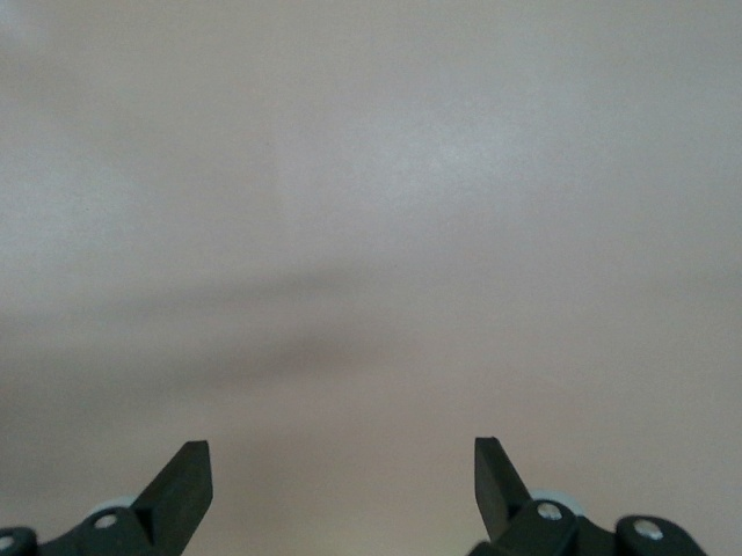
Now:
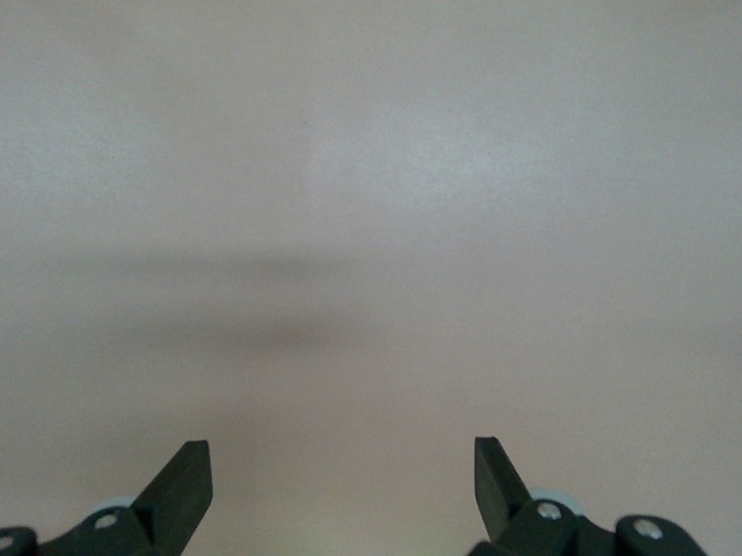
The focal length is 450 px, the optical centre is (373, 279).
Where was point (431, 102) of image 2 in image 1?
[388, 102]
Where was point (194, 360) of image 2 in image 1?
[198, 395]
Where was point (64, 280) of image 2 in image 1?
[60, 336]
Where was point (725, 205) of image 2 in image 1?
[703, 155]
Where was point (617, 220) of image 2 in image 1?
[596, 188]
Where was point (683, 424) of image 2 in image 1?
[701, 384]
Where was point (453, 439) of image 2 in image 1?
[468, 434]
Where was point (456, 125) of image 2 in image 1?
[416, 121]
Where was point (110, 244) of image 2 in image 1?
[99, 294]
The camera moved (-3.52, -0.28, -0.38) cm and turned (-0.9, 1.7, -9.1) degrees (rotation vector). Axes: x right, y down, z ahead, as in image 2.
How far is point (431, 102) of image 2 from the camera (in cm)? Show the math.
Same point in image 1: (388, 102)
Lens distortion: small
With the camera's turn undone = (388, 102) rotated by (0.9, -1.7, 9.1) degrees = (403, 98)
Shift in x = 403 - 431 = -28 px
Pixels from centre = 403 - 373 = 30 px
Depth = (focal length * move right - pixels from centre * move ahead) / shift = (450 * (-3.52) - 30 * (-0.38)) / (-28) = (-1584 - (-11.4)) / (-28) = -1572.6 / (-28) = 56.2 cm
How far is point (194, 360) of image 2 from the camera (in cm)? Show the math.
Same point in image 1: (198, 395)
Lens distortion: small
With the camera's turn undone = (198, 395) rotated by (0.9, -1.7, 9.1) degrees = (167, 359)
Shift in x = 167 - 194 = -27 px
Pixels from centre = 167 - 373 = -206 px
Depth = (focal length * move right - pixels from centre * move ahead) / shift = (450 * (-3.52) - (-206) * (-0.38)) / (-27) = (-1584 - 78.28) / (-27) = -1662.28 / (-27) = 61.6 cm
